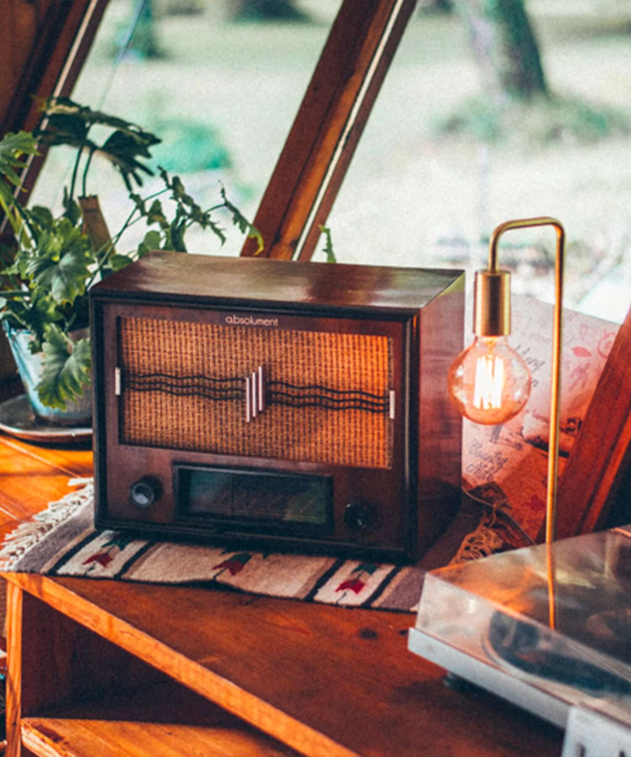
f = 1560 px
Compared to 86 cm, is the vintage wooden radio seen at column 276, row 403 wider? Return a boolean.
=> false
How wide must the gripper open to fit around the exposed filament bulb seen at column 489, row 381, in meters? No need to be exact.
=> about 0.10 m
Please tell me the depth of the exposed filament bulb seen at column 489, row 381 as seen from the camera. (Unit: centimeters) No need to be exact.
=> about 172 cm
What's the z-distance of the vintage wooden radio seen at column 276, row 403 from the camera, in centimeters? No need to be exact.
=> about 193 cm
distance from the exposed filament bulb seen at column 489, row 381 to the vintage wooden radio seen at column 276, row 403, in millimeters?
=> about 322 mm
